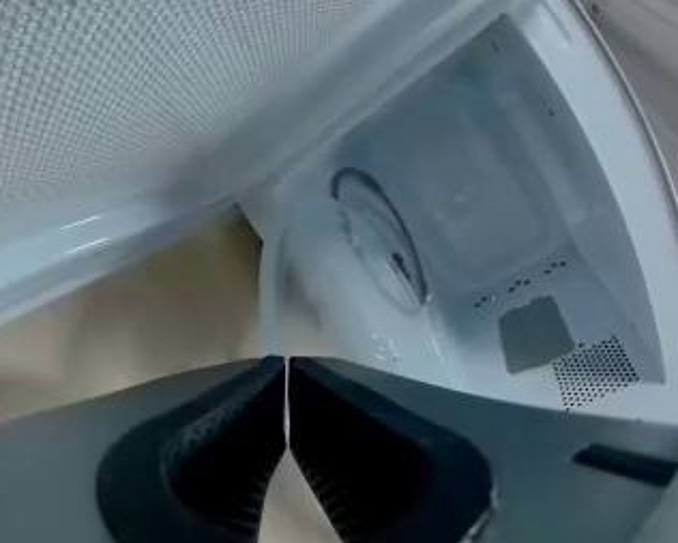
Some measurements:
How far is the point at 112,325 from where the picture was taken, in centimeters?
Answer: about 13.8 centimeters
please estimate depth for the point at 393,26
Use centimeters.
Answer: about 9.4 centimeters
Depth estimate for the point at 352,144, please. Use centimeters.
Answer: about 38.4 centimeters
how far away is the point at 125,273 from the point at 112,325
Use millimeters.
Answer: about 29 millimeters
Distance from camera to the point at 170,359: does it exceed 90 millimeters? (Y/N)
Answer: Y
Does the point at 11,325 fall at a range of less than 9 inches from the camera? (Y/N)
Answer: Y
